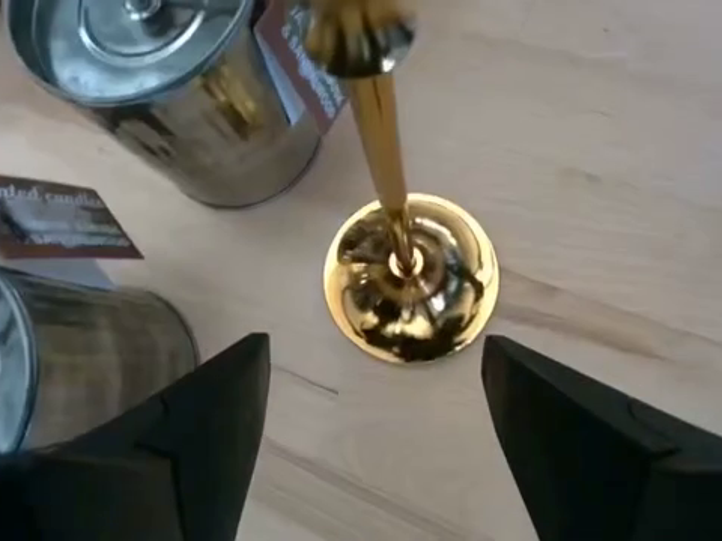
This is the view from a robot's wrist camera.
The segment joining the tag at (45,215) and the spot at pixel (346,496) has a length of 5.5 inches.
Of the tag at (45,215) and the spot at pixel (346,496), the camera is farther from the spot at pixel (346,496).
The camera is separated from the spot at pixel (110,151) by 8.6 inches.
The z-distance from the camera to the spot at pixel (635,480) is 2.4 inches.
